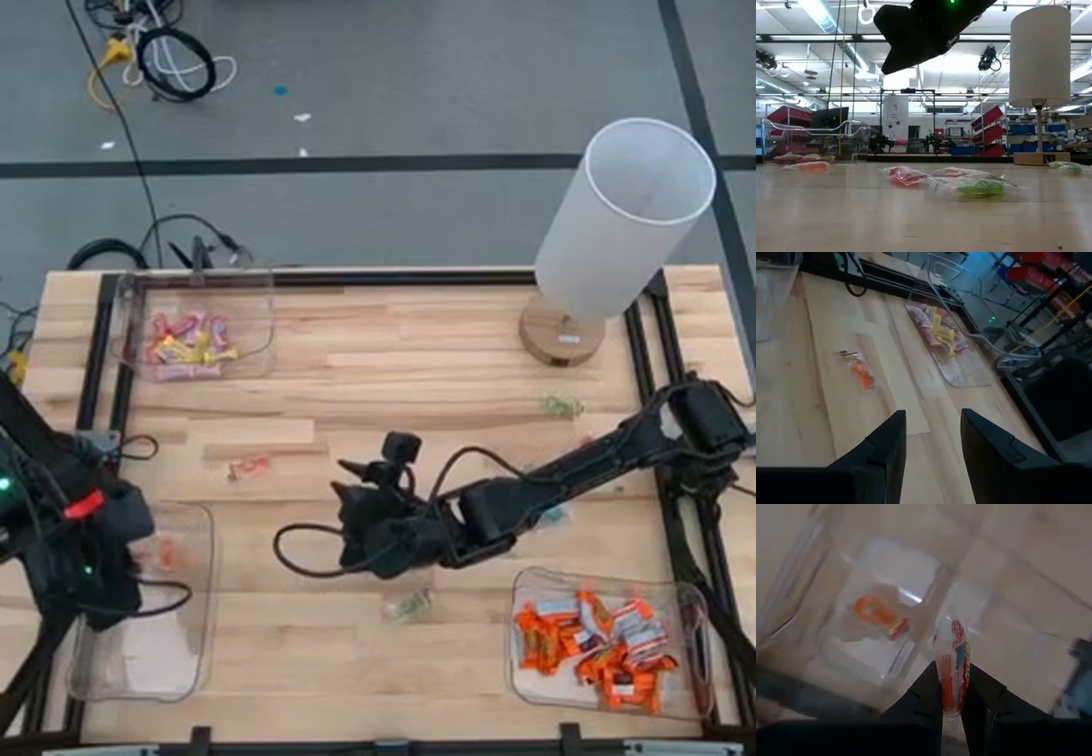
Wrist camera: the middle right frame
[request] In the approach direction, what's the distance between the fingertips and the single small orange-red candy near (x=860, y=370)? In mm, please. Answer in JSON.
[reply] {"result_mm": 202}
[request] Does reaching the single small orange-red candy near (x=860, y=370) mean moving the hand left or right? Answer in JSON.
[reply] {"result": "left"}
